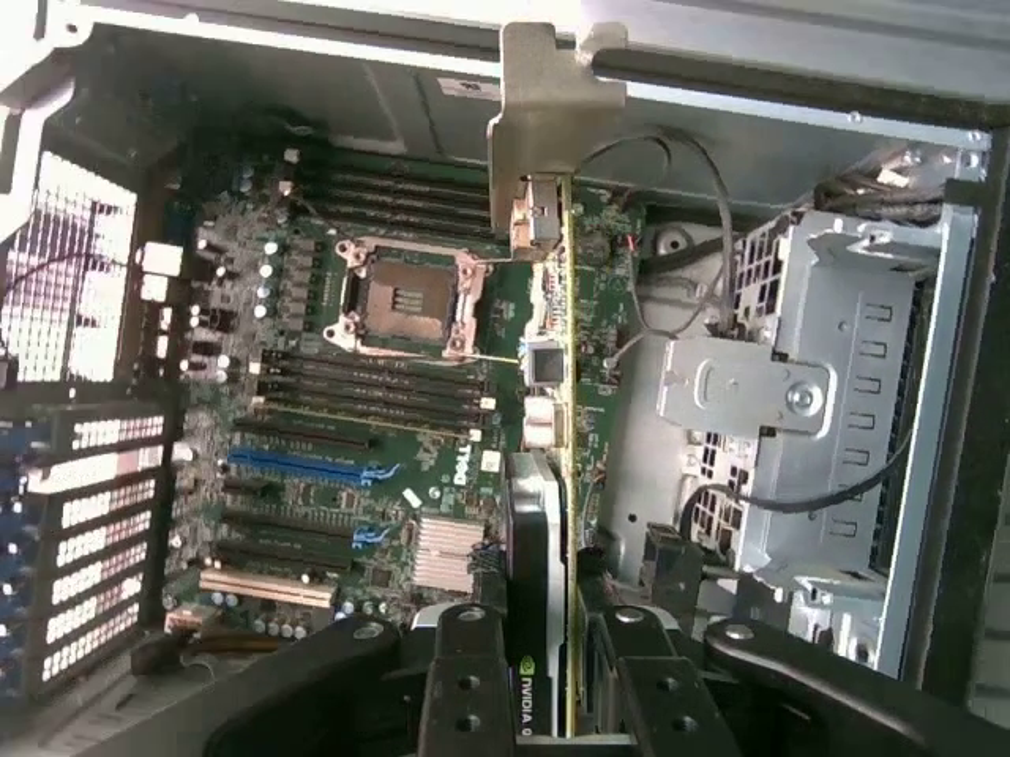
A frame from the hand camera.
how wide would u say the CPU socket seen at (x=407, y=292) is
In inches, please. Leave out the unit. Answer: 3.4
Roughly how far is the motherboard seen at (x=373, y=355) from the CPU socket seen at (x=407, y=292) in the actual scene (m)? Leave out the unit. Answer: 0.047
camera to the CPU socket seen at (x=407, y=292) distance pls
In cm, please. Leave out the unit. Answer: 40.2
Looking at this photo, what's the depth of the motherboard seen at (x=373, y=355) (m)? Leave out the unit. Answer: 0.403
